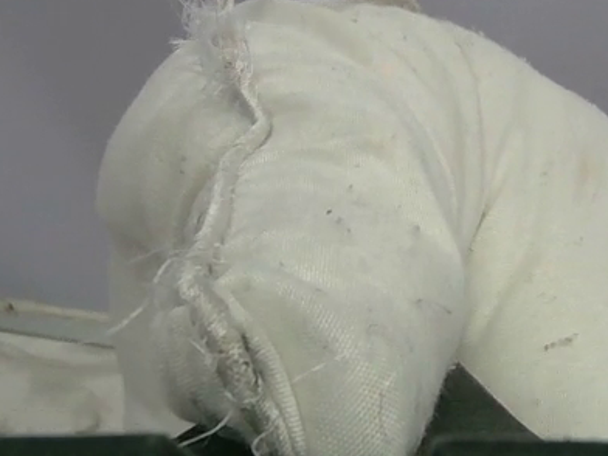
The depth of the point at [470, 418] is 8.0 cm.
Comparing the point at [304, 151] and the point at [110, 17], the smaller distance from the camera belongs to the point at [304, 151].
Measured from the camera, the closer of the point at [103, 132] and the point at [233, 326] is the point at [233, 326].
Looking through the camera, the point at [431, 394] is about 9.0 cm away.
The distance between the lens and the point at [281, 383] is 9.1 cm.
